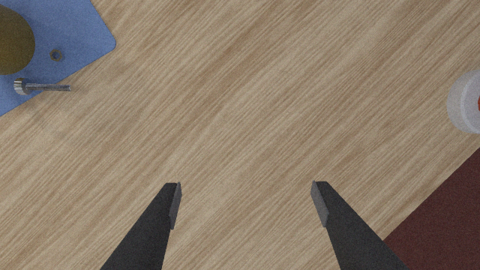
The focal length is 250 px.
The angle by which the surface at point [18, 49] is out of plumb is 0 degrees.
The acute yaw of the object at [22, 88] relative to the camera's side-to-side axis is 2 degrees.
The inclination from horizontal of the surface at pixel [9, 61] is 90 degrees.
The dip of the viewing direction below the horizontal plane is 81 degrees.
